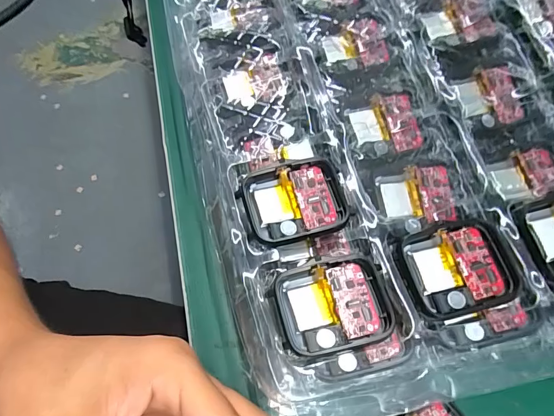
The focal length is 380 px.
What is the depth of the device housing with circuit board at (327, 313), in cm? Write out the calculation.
Edges: (280, 322), (381, 292)
Real size ≈ 4.3 cm
Size in the image = √((381 − 280)² + (322 − 292)²) = 105 px
Distance = focal length × real size ÷ size in the image = 380 × 4.3 ÷ 105 = 15.6 cm
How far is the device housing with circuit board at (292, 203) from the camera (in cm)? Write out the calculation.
Edges: (246, 215), (341, 188)
Real size ≈ 4.5 cm
Size in the image = √((341 − 246)² + (215 − 188)²) = 99 px
Distance = focal length × real size ÷ size in the image = 380 × 4.5 ÷ 99 = 17.3 cm
